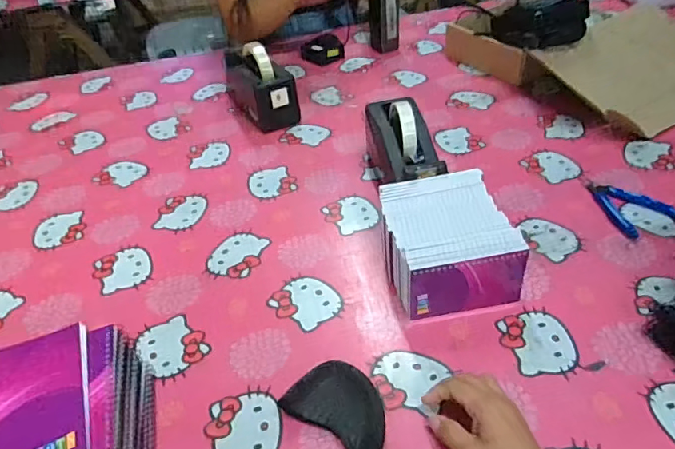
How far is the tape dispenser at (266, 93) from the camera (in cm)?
91.4
